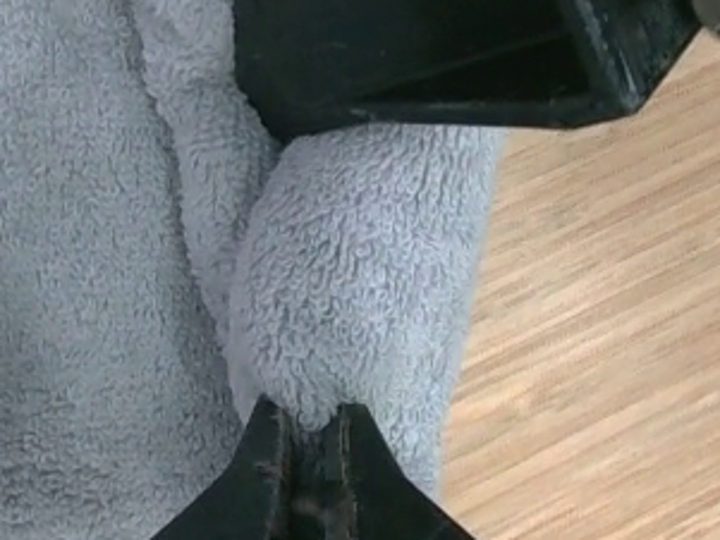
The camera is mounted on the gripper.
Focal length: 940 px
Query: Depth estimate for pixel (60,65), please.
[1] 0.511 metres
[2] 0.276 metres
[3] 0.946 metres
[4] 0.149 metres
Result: 4
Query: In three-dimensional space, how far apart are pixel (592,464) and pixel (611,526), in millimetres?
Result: 14 millimetres
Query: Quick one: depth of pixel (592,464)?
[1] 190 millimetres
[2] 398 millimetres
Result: 1
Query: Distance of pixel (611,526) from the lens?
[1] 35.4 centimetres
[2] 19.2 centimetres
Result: 2
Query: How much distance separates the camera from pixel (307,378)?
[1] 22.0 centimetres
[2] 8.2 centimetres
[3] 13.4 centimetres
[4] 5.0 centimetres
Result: 3
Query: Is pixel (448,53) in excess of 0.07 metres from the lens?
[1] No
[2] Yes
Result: 2
